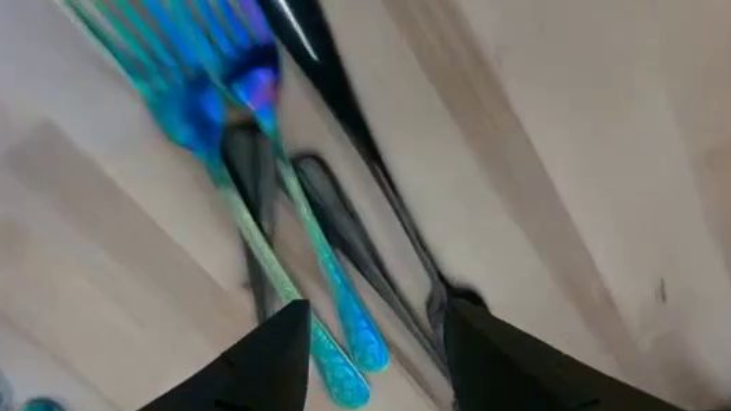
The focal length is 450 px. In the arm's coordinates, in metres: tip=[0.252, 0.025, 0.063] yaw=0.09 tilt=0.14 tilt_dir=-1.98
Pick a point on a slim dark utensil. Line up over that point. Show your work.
Slim dark utensil: pixel (306, 29)
Spot straight below the gripper: (387, 205)
Offset right in the picture ≈ -0.029 m
Offset up in the picture ≈ 0.062 m
Picture right, in the arm's axes = (cos(yaw), sin(yaw)) = (cos(0.09), sin(0.09)) = (0.996, 0.090)
Picture up, in the arm's axes = (-sin(yaw), cos(yaw)) = (-0.090, 0.996)
Move = offset right * picture right + offset up * picture up = -0.029 * (0.996, 0.090) + 0.062 * (-0.090, 0.996) = (-0.034, 0.059) m
Target = tip + move = (0.252, 0.025) + (-0.034, 0.059) = (0.218, 0.084) m
Length of the move = sqrt((-0.034)^2 + 0.059^2) = 0.068 m
Lined up before moving (within 0.02 m)? 0.068 >= 0.02, so no
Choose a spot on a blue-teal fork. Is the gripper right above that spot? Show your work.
Blue-teal fork: pixel (179, 90)
Spot straight below the gripper: (387, 205)
Offset right in the picture ≈ -0.072 m
Offset up in the picture ≈ 0.043 m
Picture right, in the arm's axes = (cos(yaw), sin(yaw)) = (cos(0.09), sin(0.09)) = (0.996, 0.090)
Picture up, in the arm's axes = (-sin(yaw), cos(yaw)) = (-0.090, 0.996)
Move = offset right * picture right + offset up * picture up = -0.072 * (0.996, 0.090) + 0.043 * (-0.090, 0.996) = (-0.076, 0.036) m
Target = tip + move = (0.252, 0.025) + (-0.076, 0.036) = (0.176, 0.061) m
Length of the move = sqrt((-0.076)^2 + 0.036^2) = 0.084 m
Lined up (within 0.02 m)? 0.084 >= 0.02, so no
